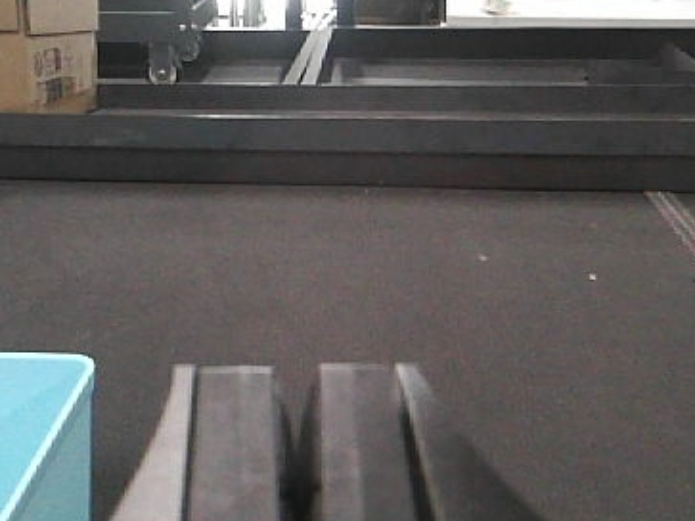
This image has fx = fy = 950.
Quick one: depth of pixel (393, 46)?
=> I'd estimate 1.900 m.
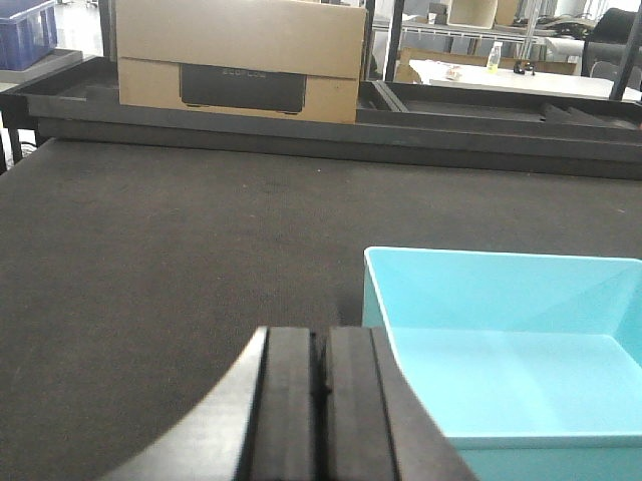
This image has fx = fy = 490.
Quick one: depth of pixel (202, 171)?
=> I'd estimate 0.895 m.
